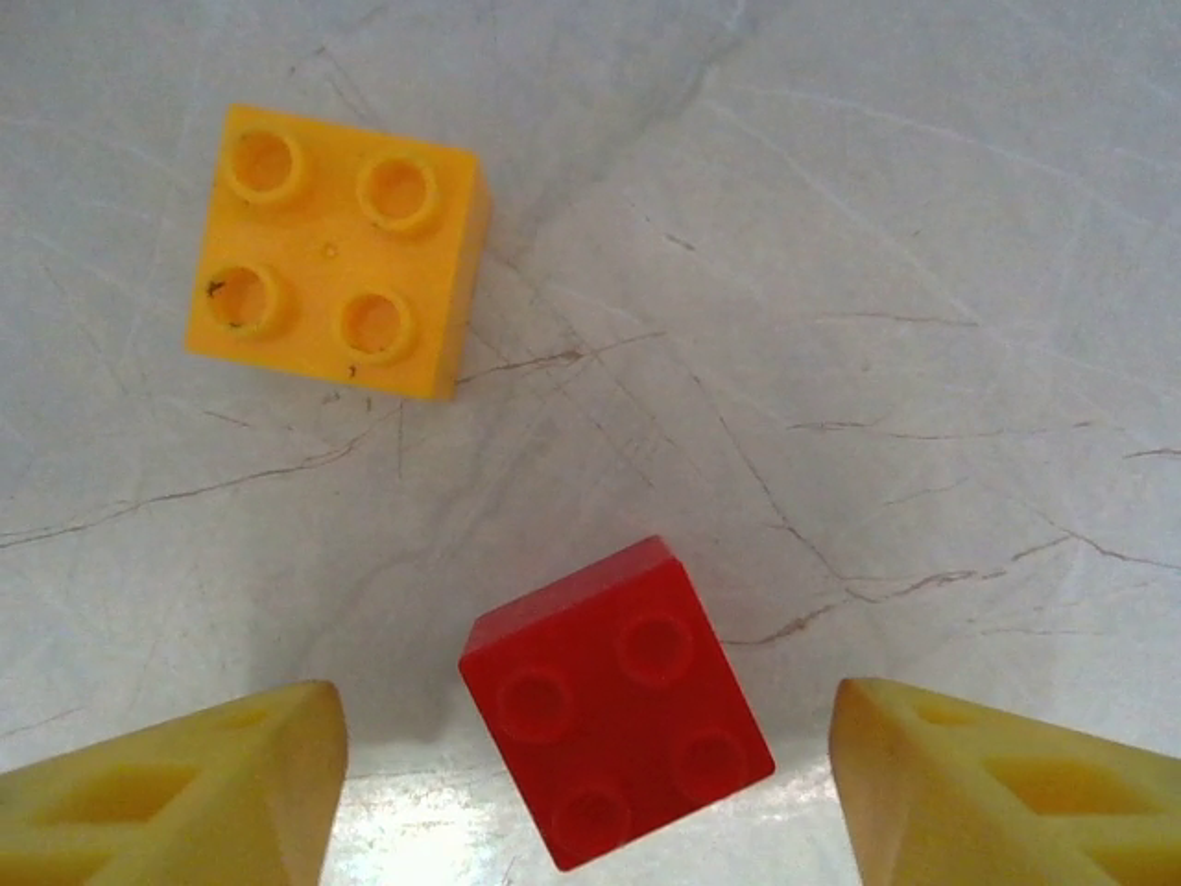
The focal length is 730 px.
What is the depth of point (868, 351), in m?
0.110
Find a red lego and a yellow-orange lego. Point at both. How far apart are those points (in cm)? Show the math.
Red lego: pixel (615, 702), depth ~ 9.1 cm
Yellow-orange lego: pixel (338, 250), depth ~ 8.9 cm
Gap in the image plane ~ 6.6 cm
Depth gap = 9.1 - 8.9 = 0.2 cm
Total distance = sqrt(gap in the image plane**2 + depth gap**2) = sqrt(6.6**2 + 0.2**2) = 6.6 cm
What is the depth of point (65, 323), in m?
0.106
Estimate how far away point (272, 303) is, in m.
0.085
